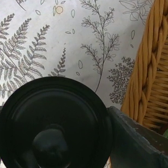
Q: Work out how far the wicker tray at (155, 47) is from the camera's viewpoint.
(1) 265mm (2) 179mm
A: (2)
Q: For the point at (40, 89) and the point at (48, 32), which is farther from the camera?
(1) the point at (40, 89) (2) the point at (48, 32)
A: (2)
Q: Is the point at (1, 107) at less than 70mm from the camera?
(1) Yes (2) No
A: (2)
Q: Which is the more faraway one, the point at (4, 88) or the point at (161, 6)?
(1) the point at (4, 88) (2) the point at (161, 6)
A: (1)
Q: How far do you reckon the wicker tray at (155, 47) is from the point at (4, 88)?
(1) 19mm (2) 74mm (3) 144mm (4) 38mm
A: (3)
Q: How much distance separates the camera from the point at (19, 93)?
(1) 120mm (2) 976mm (3) 485mm (4) 241mm
A: (1)
Q: Tell me how far into the scene the point at (46, 75) sits, measured from the camera.
(1) 232mm (2) 58mm (3) 116mm (4) 29mm
A: (1)
